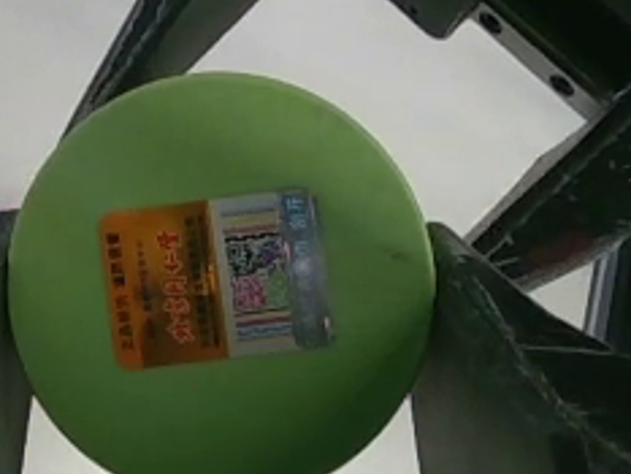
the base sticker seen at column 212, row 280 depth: 0.12 m
